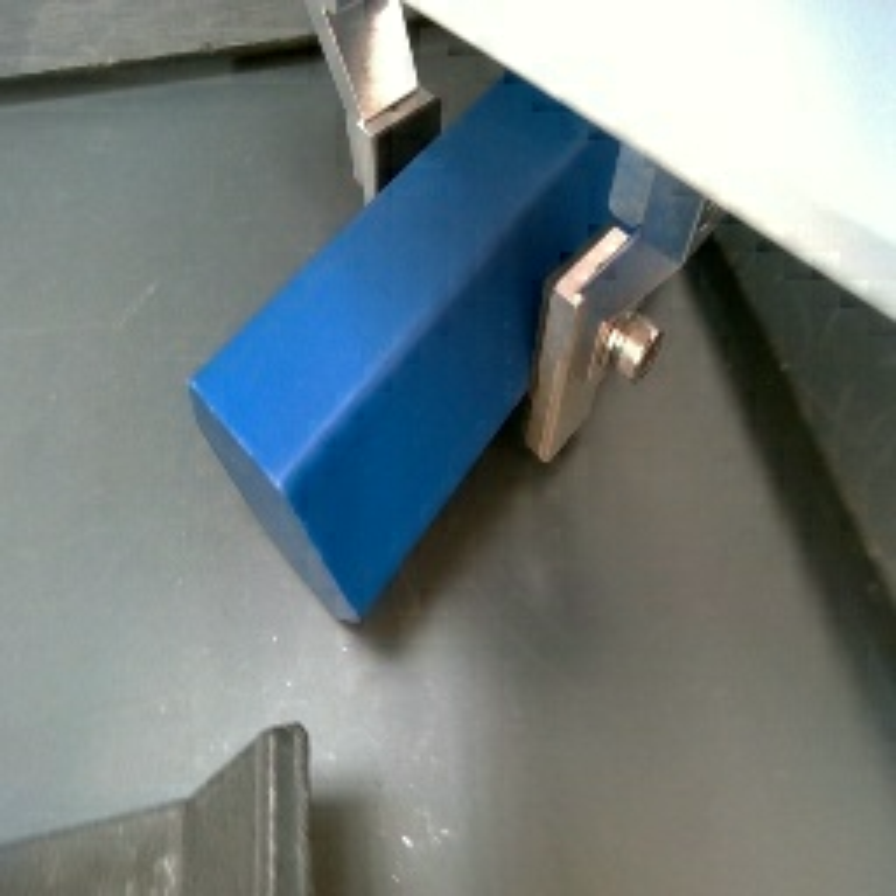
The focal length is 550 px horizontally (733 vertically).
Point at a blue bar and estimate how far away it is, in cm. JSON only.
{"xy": [351, 407], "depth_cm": 10.2}
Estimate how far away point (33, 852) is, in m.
0.10
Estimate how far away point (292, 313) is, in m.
0.11
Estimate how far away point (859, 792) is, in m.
0.11
